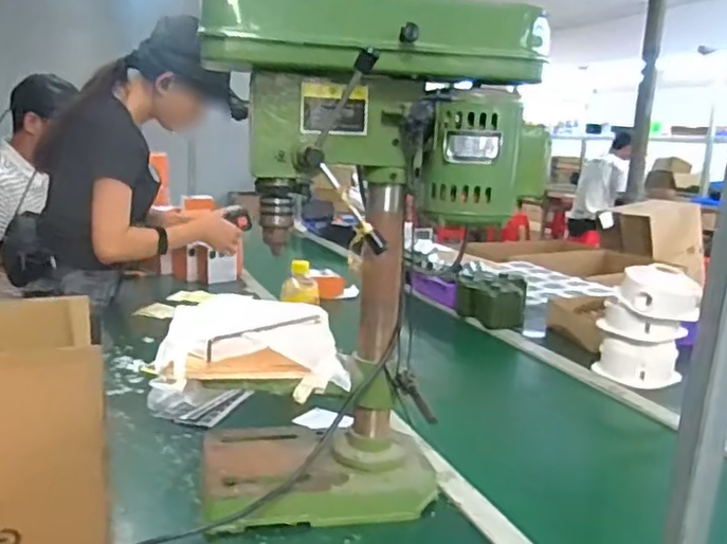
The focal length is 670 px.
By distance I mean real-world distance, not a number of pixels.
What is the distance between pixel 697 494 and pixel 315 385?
385 mm

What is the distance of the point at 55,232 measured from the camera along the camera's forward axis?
1623mm

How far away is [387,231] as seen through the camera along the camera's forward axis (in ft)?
2.586

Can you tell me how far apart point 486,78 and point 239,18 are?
0.276 m

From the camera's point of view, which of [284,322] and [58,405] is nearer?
[284,322]

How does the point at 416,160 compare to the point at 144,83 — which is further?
the point at 144,83

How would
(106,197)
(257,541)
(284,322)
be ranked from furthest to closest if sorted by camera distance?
(106,197), (284,322), (257,541)

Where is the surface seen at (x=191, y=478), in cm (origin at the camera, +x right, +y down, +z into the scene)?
(-22.3, 26.8, 85.6)

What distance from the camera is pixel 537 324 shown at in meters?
1.785

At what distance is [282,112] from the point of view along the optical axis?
28.54 inches

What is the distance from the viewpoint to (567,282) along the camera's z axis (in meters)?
2.090

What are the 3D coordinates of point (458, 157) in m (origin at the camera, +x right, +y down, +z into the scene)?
(0.106, -0.128, 0.752)

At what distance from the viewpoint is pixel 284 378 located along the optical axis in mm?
724

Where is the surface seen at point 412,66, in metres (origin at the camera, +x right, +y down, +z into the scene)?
(0.051, -0.214, 0.707)

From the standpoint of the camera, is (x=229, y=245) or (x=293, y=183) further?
(x=229, y=245)

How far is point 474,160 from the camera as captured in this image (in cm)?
75.2

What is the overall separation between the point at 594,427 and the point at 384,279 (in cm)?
93.8

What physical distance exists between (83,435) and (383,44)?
4.100 feet

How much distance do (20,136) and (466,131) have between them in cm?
179.9

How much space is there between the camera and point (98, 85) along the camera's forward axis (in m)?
1.555

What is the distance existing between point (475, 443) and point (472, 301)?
426mm

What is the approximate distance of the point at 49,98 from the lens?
1.998 meters

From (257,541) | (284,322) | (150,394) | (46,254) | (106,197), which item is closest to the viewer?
(257,541)
